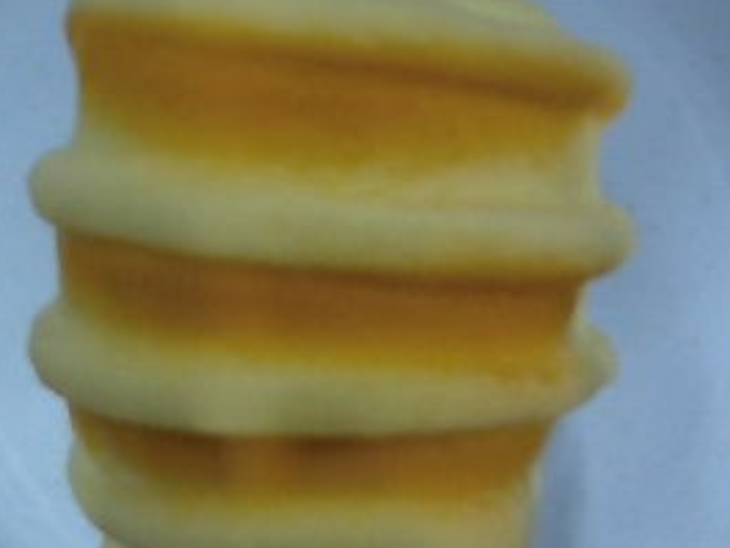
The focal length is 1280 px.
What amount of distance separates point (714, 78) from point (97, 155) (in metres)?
0.10

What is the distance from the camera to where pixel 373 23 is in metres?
0.12

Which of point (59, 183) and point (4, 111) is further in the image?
point (4, 111)

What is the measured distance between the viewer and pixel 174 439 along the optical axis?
0.12 metres

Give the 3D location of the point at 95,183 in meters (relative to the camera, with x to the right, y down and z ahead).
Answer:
(-0.026, -0.009, 0.123)

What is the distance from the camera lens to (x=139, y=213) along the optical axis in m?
0.12

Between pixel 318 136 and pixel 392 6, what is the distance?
0.046 feet

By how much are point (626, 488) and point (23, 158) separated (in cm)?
10.7

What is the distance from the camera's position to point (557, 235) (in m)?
0.13

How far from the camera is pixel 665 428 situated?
0.680 feet

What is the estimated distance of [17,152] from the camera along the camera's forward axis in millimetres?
186

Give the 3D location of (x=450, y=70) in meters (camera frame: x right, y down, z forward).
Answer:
(0.008, -0.019, 0.122)

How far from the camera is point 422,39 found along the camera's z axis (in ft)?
0.39

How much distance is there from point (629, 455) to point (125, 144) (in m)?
0.11

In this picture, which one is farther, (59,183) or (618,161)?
(618,161)

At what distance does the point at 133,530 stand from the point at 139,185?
35 mm

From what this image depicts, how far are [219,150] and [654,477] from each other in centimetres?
11.6

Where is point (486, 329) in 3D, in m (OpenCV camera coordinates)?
(0.012, 0.005, 0.127)

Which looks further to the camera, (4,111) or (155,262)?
(4,111)

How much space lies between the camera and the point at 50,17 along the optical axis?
0.18m

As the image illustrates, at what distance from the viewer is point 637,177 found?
195 millimetres
